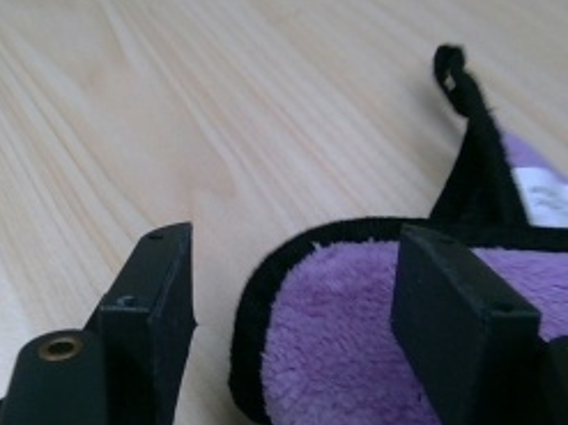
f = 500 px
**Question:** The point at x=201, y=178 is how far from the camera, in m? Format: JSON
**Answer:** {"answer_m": 0.161}

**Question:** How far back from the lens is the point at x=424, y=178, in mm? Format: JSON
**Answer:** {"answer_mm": 170}

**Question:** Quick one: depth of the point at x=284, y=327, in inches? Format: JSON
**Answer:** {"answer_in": 3.9}

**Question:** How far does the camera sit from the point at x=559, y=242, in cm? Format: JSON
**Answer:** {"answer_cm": 12.4}

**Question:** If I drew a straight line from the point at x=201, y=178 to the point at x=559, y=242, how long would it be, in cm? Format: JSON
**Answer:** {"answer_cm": 10.2}

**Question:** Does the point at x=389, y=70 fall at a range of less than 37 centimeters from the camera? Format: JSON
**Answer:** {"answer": true}

